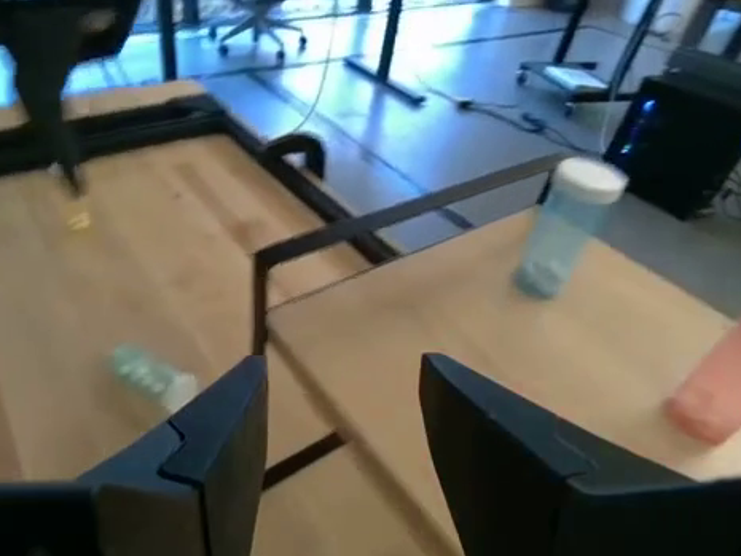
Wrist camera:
will need to grip the blue bottle near x=588, y=182, how wide is it
2.4cm

Give me a length estimate for the blue bottle near x=588, y=182.
6.6cm

Guess how far the blue bottle near x=588, y=182 is from the lens.
20.9cm

